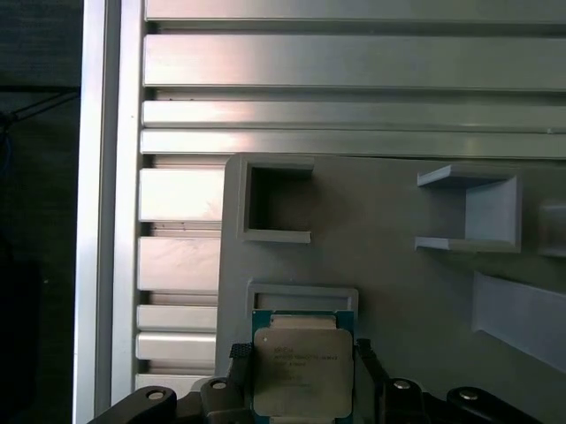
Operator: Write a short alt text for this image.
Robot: Gripper holding a processor chip over a grey plastic-looking fixture on a metal table.
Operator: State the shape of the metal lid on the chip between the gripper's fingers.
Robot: Roughly square, with rounded corners
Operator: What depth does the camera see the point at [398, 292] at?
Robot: 19.3 centimeters
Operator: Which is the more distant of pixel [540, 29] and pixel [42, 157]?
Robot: pixel [42, 157]
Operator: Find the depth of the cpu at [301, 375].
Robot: 14.7 centimeters
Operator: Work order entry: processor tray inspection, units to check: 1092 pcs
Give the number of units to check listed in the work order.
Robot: The work order lists 1092 pcs to check.
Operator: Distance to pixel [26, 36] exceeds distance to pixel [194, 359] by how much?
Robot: 90.2 centimeters
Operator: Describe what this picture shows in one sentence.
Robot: A black gripper holds a computer processor above a grey fixture with raised holders, which sits on a slatted metal surface.
